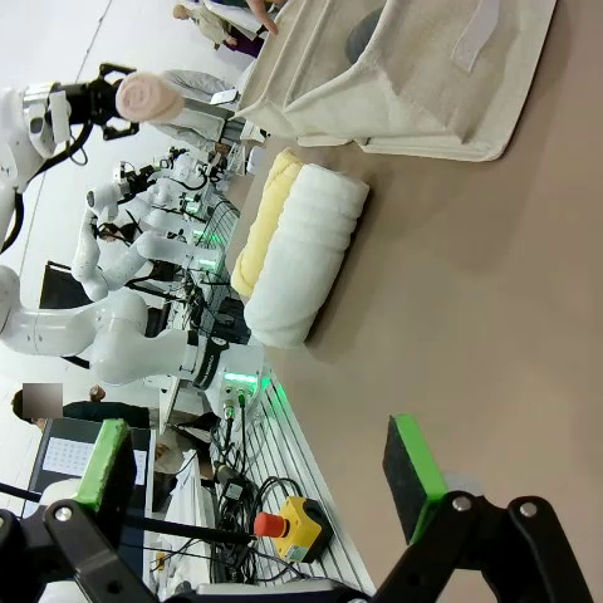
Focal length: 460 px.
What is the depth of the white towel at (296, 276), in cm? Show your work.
True size ≈ 20.5 cm
Opposite edges: (270, 345), (336, 174)
Apparent size = √((336 − 270)² + (345 − 174)²) = 183 px
Depth = focal length × true size / apparent size = 460 × 20.5 / 183 = 51.5 cm
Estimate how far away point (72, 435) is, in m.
1.29
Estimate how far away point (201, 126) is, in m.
2.80
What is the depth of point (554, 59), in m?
0.26
